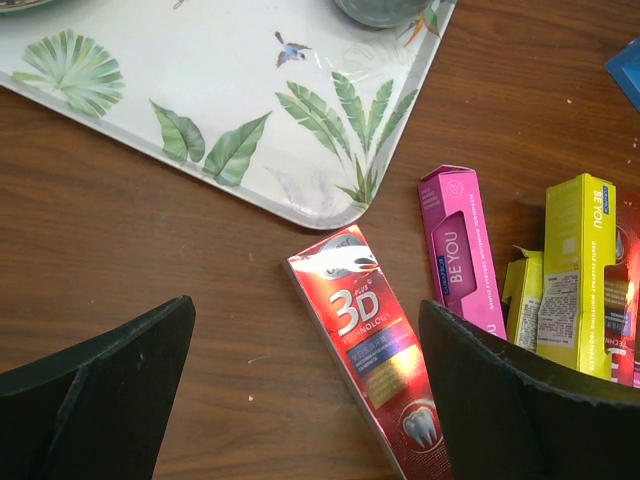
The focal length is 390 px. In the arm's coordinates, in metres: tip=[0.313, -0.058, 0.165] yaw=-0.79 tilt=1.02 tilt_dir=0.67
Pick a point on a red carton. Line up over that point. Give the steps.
Red carton: pixel (365, 329)
Where the gripper would land: (276, 307)
Gap right in the image ≈ 0.058 m
Gap up in the image ≈ -0.015 m
Image right, in the arm's axes = (cos(yaw), sin(yaw)) = (cos(-0.79), sin(-0.79)) = (0.704, -0.710)
Image up, in the arm's axes = (-sin(yaw), cos(yaw)) = (0.710, 0.704)
Move = gap right * image right + gap up * image up = 0.058 * (0.704, -0.710) + (-0.015) * (0.710, 0.704) = (0.030, -0.052) m
New position = tip + move = (0.313, -0.058) + (0.030, -0.052) = (0.343, -0.110) m
Length of the move = sqrt(0.030^2 + (-0.052)^2) = 0.060 m
Lined up before moving (within 0.02 m)? 0.060 >= 0.02, so no
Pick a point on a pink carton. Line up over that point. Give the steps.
Pink carton: pixel (465, 285)
Where the gripper would land: (276, 307)
Gap right in the image ≈ 0.139 m
Gap up in the image ≈ 0.017 m
Image right, in the arm's axes = (cos(yaw), sin(yaw)) = (cos(-0.79), sin(-0.79)) = (0.704, -0.710)
Image up, in the arm's axes = (-sin(yaw), cos(yaw)) = (0.710, 0.704)
Move = gap right * image right + gap up * image up = 0.139 * (0.704, -0.710) + 0.017 * (0.710, 0.704) = (0.110, -0.087) m
New position = tip + move = (0.313, -0.058) + (0.110, -0.087) = (0.423, -0.145) m
Length of the move = sqrt(0.110^2 + (-0.087)^2) = 0.140 m
Lined up before moving (within 0.02 m)? 0.140 >= 0.02, so no
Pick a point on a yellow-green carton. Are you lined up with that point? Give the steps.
Yellow-green carton: pixel (581, 204)
Where the gripper would land: (276, 307)
Gap right in the image ≈ 0.213 m
Gap up in the image ≈ 0.074 m
Image right, in the arm's axes = (cos(yaw), sin(yaw)) = (cos(-0.79), sin(-0.79)) = (0.704, -0.710)
Image up, in the arm's axes = (-sin(yaw), cos(yaw)) = (0.710, 0.704)
Move = gap right * image right + gap up * image up = 0.213 * (0.704, -0.710) + 0.074 * (0.710, 0.704) = (0.202, -0.099) m
New position = tip + move = (0.313, -0.058) + (0.202, -0.099) = (0.515, -0.157) m
Length of the move = sqrt(0.202^2 + (-0.099)^2) = 0.225 m
Lined up (within 0.02 m)? 0.225 >= 0.02, so no
